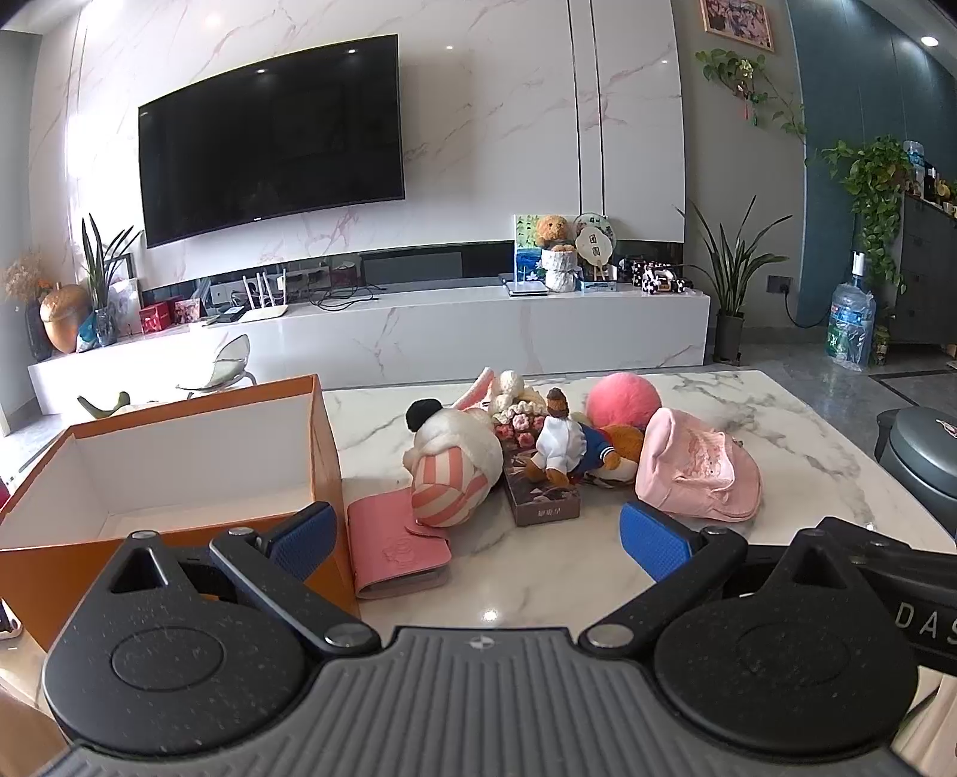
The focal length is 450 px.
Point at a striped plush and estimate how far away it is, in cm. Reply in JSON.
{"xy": [458, 467], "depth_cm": 32.9}
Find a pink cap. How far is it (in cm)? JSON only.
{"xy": [697, 473], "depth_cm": 33.8}
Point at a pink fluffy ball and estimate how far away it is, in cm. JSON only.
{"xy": [622, 401], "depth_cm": 43.1}
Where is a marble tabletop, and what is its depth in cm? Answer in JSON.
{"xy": [748, 419], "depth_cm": 50.5}
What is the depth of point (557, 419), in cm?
36.6
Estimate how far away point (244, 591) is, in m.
0.07
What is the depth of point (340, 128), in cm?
138.5
